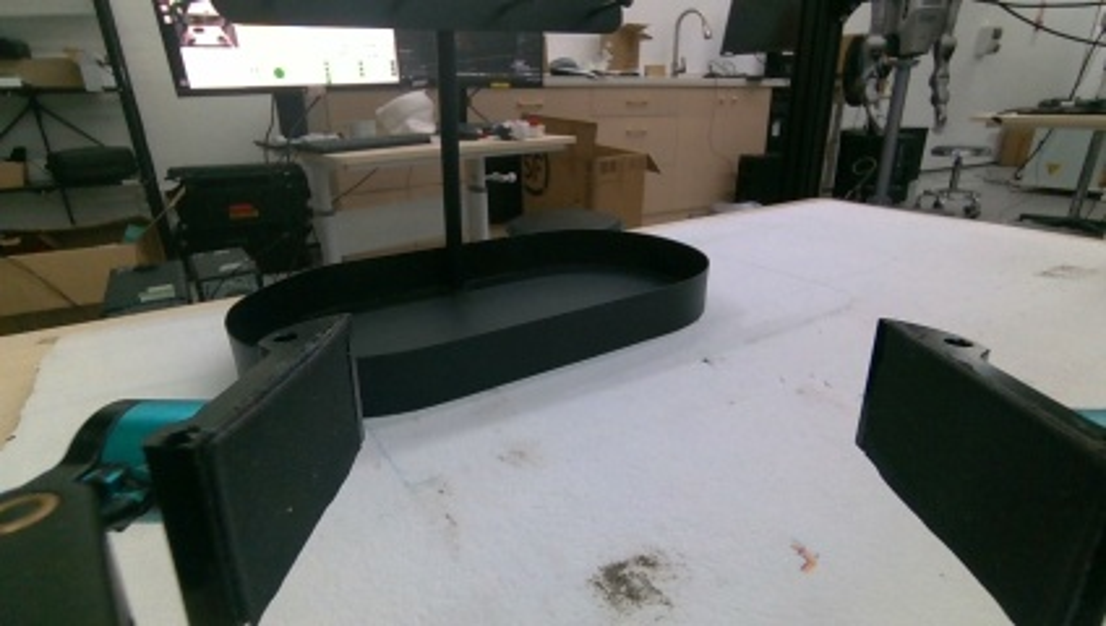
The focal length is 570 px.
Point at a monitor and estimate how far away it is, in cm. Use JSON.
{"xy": [228, 58], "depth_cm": 144.7}
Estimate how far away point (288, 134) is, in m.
1.682
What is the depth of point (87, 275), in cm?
205.9
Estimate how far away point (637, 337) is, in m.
0.328
